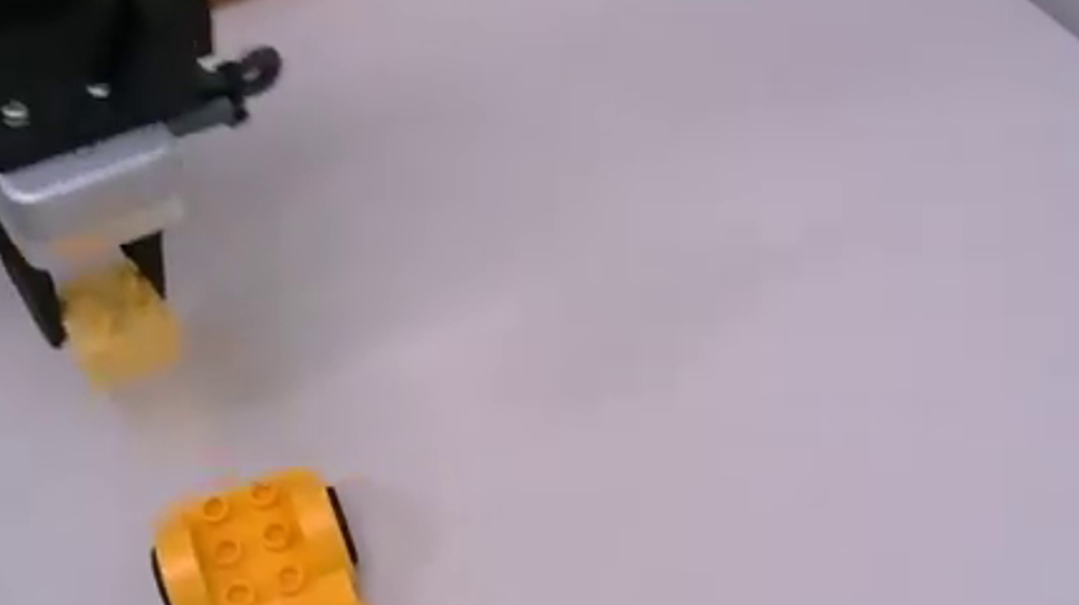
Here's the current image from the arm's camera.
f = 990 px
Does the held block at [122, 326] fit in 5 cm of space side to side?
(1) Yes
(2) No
1
